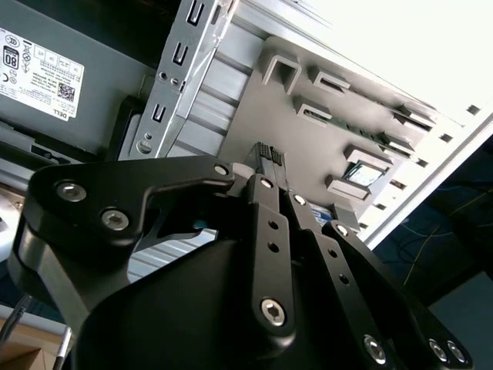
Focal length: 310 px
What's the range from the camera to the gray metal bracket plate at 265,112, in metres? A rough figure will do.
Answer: 0.35 m.
